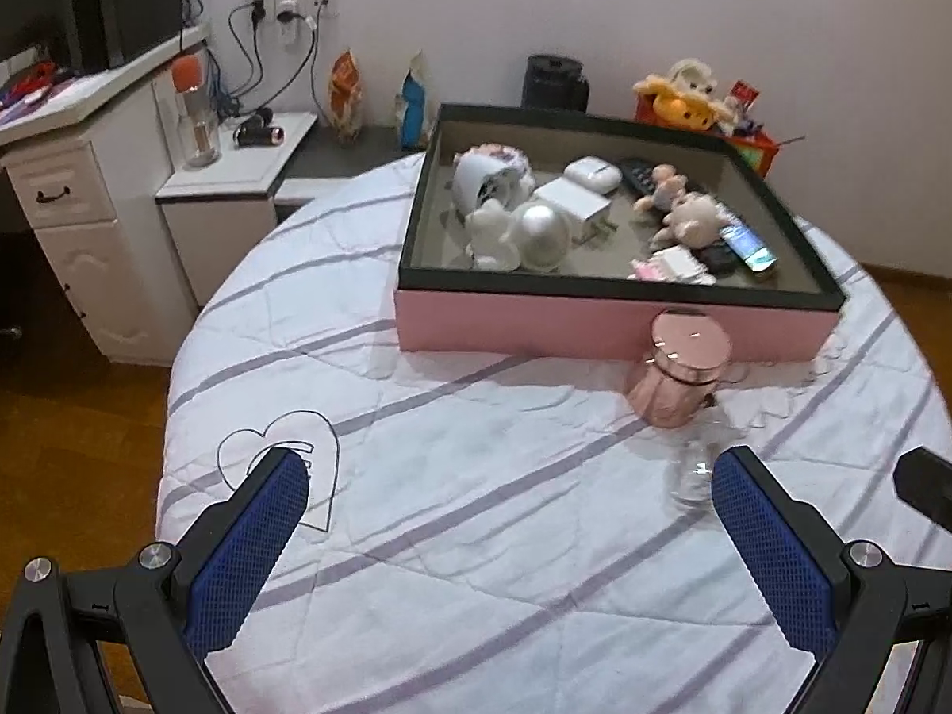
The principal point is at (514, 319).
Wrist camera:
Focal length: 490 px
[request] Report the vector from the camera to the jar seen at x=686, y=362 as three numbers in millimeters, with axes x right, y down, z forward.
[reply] [89, 26, 227]
